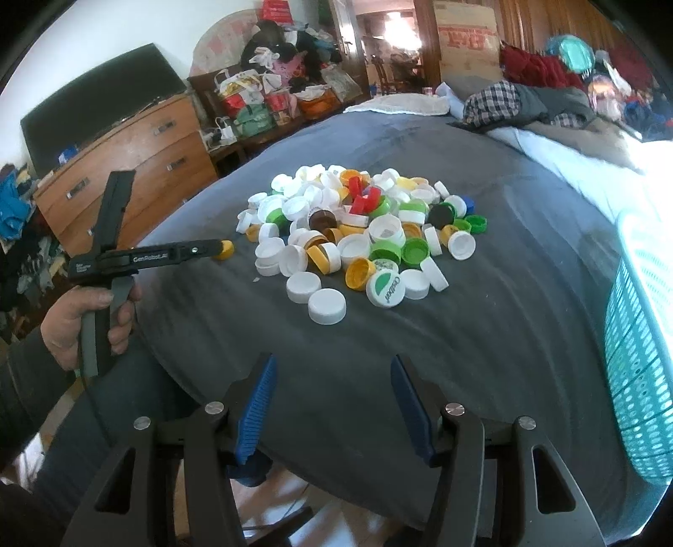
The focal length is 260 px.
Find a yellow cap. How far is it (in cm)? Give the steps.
Pixel: (361, 268)
Endpoints: (350, 288), (367, 260)
Apparent size = sqrt((367 - 350)^2 + (288 - 260)^2) = 33 px
True size ≈ 3.0 cm
Distance from the camera = focal length * true size / apparent size = 260 * 3.0 / 33 = 23.6 cm
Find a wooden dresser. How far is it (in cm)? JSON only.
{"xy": [160, 143], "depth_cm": 76.7}
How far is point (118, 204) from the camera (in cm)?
17.0
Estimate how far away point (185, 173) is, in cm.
94.2
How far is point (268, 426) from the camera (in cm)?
16.6
